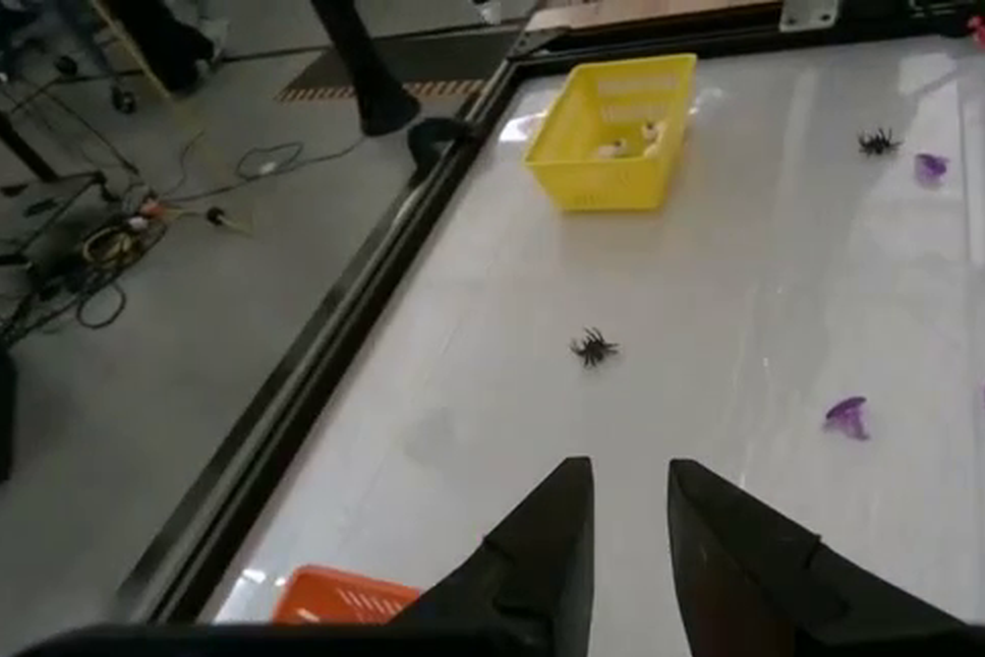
Input: Which way could the small purple trinket near (x=843, y=417) slide in the image and risk hitting the black spider near (x=595, y=348), right or left?
Output: left
Input: To decrease the gap between the small purple trinket near (x=843, y=417) and the black spider near (x=595, y=348) by moving only the small purple trinket near (x=843, y=417), do I sweep it left or right in the image?
Output: left
